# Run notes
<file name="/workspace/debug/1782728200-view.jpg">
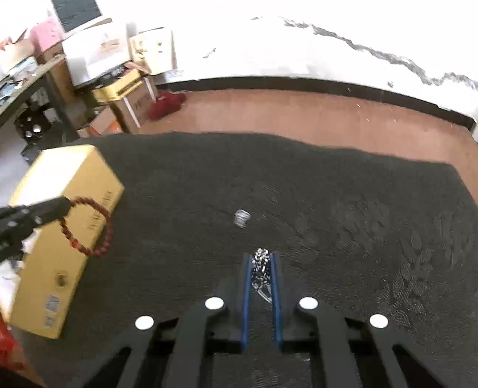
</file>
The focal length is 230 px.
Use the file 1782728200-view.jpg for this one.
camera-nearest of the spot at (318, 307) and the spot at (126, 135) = spot at (318, 307)
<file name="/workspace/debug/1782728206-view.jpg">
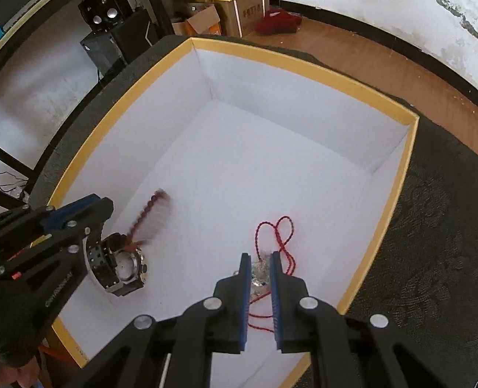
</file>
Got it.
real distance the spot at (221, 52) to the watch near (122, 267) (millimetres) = 240
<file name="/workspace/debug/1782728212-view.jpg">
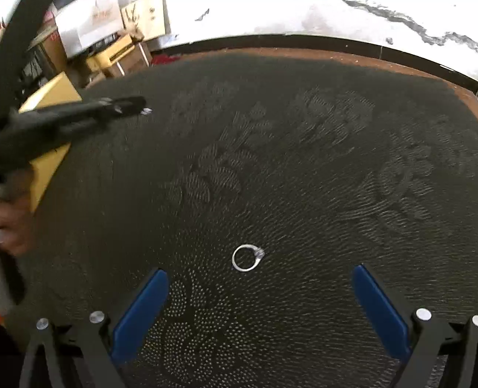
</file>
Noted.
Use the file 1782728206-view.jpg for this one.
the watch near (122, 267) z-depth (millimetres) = 196
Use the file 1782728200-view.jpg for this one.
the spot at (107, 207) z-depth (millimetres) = 342
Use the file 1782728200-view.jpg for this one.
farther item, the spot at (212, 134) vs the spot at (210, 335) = spot at (212, 134)
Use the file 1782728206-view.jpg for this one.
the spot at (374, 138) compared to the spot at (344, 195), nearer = spot at (374, 138)
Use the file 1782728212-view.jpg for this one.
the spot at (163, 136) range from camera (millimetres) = 247
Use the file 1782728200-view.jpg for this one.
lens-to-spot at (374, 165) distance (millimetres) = 318
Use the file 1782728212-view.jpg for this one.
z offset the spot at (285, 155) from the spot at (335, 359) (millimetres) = 90
